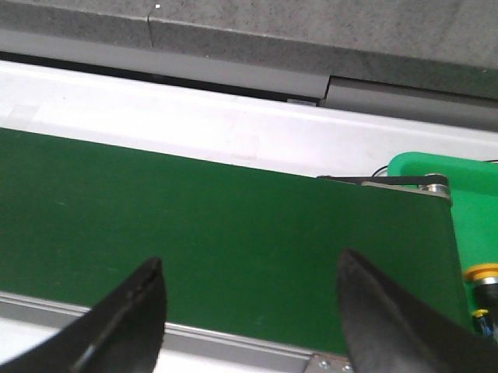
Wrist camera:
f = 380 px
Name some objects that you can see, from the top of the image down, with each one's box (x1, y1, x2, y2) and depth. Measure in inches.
- green conveyor belt: [0, 129, 468, 353]; 11.7 in
- black and orange bottle: [464, 263, 498, 343]; 13.2 in

